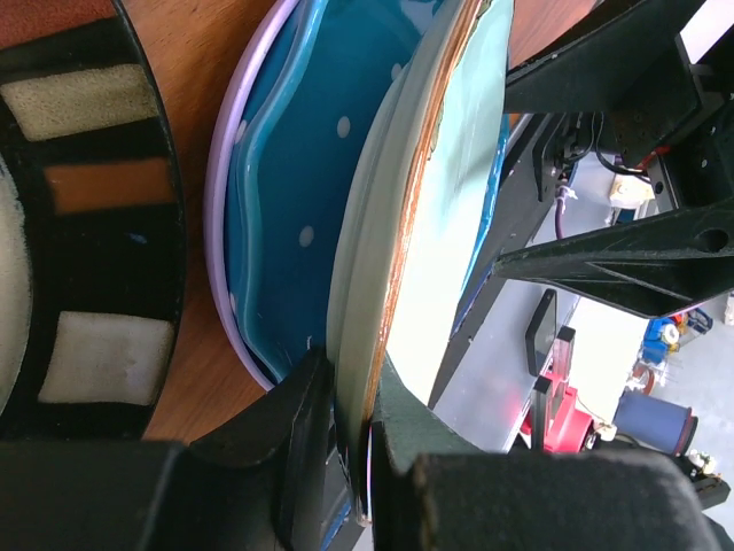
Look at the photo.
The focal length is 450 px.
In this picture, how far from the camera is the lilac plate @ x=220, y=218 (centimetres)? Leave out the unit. 13.8
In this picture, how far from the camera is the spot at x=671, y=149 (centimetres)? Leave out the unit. 21.3
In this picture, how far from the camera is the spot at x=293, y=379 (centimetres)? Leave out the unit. 10.8
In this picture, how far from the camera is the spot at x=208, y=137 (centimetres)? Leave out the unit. 14.5
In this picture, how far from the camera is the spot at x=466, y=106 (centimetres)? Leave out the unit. 18.4
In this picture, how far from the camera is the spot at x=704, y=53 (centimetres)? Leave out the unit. 19.2
